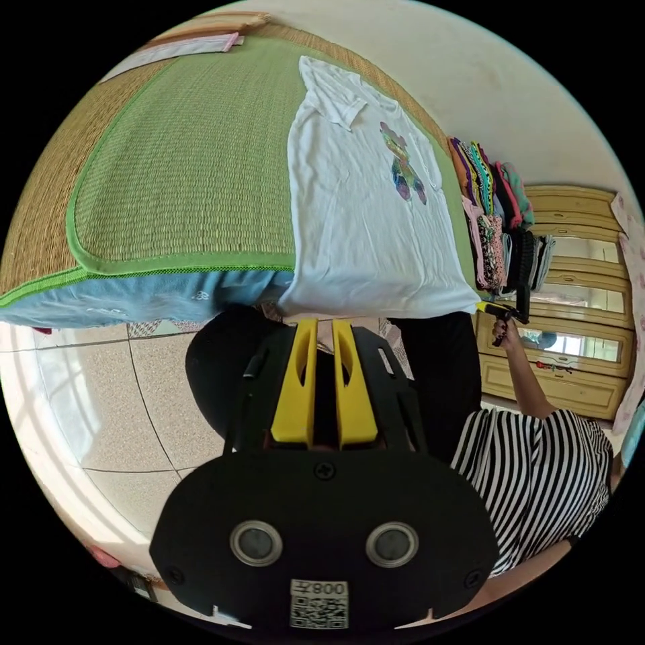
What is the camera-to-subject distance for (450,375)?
452 millimetres

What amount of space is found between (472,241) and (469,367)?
0.681 meters

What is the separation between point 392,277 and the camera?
1.118ft

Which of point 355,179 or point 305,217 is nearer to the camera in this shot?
point 305,217

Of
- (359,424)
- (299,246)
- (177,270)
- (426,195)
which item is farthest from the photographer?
(426,195)

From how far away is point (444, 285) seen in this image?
1.595 feet

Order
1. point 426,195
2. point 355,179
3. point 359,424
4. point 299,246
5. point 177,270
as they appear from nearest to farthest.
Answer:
point 359,424
point 177,270
point 299,246
point 355,179
point 426,195

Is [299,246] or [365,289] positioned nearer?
[299,246]

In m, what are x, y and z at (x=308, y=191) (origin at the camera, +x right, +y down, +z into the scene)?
(-0.024, -0.193, 0.225)

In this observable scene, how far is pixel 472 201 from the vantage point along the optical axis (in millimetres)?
709

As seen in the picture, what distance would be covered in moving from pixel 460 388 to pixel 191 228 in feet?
2.112

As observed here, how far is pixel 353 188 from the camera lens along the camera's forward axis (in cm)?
27.6

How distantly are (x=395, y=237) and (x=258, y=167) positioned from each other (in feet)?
0.912

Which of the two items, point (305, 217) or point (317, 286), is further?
point (317, 286)

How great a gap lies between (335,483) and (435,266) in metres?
0.546

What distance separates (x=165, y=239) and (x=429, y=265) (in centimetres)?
52.5

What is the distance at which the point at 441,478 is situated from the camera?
4.2 centimetres

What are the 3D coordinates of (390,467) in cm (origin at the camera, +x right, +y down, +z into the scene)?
(2.0, 4.3, 4.7)

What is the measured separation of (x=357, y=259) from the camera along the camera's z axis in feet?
0.922

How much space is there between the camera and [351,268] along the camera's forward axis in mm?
278

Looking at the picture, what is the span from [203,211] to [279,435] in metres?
0.233

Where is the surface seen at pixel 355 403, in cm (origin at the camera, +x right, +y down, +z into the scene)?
(1.2, 3.0, 7.3)

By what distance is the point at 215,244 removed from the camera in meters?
0.174
